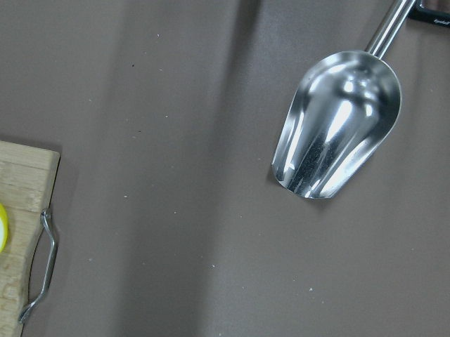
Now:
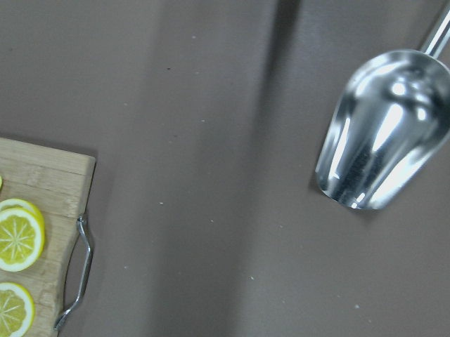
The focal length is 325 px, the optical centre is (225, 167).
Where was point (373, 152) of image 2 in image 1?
[326, 145]
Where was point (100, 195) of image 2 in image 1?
[65, 189]
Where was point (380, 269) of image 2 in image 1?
[334, 255]
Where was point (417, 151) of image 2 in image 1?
[365, 144]
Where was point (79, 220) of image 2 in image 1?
[42, 214]
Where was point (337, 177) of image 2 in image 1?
[293, 168]
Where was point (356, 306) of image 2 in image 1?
[310, 289]
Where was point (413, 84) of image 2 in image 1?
[361, 82]
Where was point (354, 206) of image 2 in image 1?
[307, 195]
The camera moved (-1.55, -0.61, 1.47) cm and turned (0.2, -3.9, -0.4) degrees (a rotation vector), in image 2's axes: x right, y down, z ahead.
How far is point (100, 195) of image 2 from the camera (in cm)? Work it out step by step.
Match in image 1: (65, 189)
Lens distortion: small
With the camera's turn undone = (65, 189) rotated by (-0.2, 3.9, 0.4) degrees = (91, 188)
Shift in x = 91 - 100 = -9 px, too small to triangulate
Depth ≈ 34.6 cm
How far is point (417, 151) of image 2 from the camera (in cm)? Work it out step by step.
Match in image 1: (365, 144)
Lens distortion: small
With the camera's turn undone = (365, 144) rotated by (-0.2, 3.9, 0.4) degrees = (392, 145)
Shift in x = 392 - 417 = -25 px
Pixels from centre = 392 - 225 = 167 px
Depth = (focal length × move right - pixels from centre × move ahead) / shift = (325 × (-1.55) - 167 × 1.47) / (-25) = (-503.75 - 245.49) / (-25) = -749.24 / (-25) = 30.0 cm
